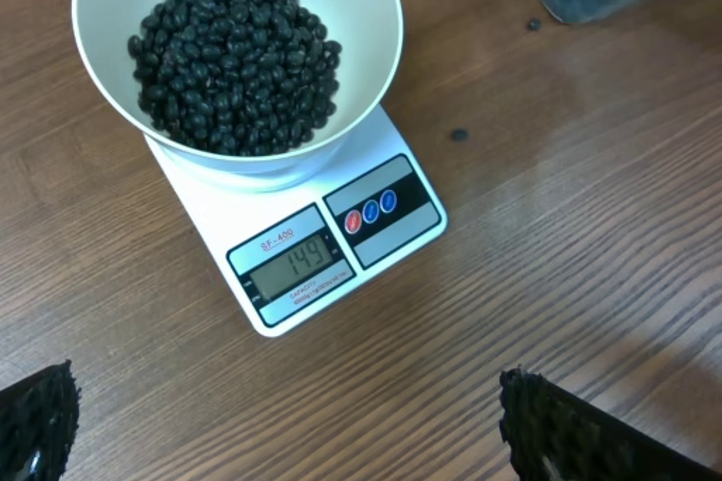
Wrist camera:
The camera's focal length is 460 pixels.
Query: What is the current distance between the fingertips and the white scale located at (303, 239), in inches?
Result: 8.0
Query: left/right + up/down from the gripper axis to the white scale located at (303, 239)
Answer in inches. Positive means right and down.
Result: 0.1, 2.5
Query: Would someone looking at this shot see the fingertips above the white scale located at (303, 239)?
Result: no
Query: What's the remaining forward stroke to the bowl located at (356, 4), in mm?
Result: 236
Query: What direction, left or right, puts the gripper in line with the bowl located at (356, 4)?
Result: right
